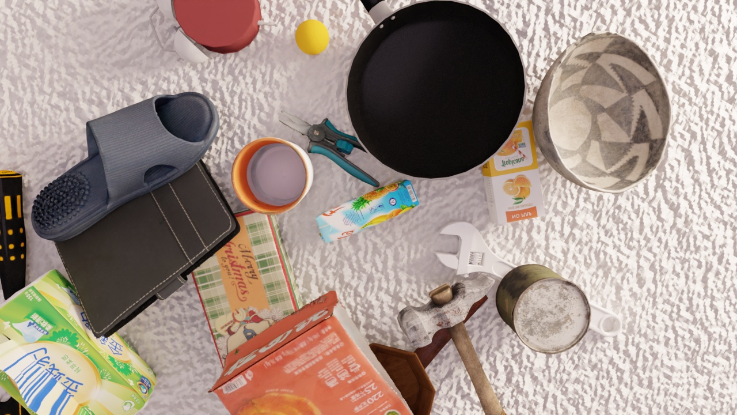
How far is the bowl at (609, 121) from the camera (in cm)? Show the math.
Edge pixels: (602, 32), (602, 192)
True size: about 18.8 cm
Size in the image = 192 - 32 = 160 px
Focal length: about 530 px
Depth = focal length * true size / size in the image = 530 * 18.8 / 160 = 62.3 cm
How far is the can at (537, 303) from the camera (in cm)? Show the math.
Edge pixels: (496, 308), (590, 308)
True size: about 11.2 cm
Size in the image = 590 - 496 = 94 px
Depth = focal length * true size / size in the image = 530 * 11.2 / 94 = 63.1 cm
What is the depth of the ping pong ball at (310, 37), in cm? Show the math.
Edge pixels: (312, 19), (312, 55)
True size: about 4.3 cm
Size in the image = 55 - 19 = 36 px
Depth = focal length * true size / size in the image = 530 * 4.3 / 36 = 63.3 cm
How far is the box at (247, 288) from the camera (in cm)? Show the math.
Edge pixels: (274, 216), (223, 366)
True size: about 19.5 cm
Size in the image = sqrt((274 - 223)^2 + (366 - 216)^2) = 158 px
Depth = focal length * true size / size in the image = 530 * 19.5 / 158 = 65.4 cm
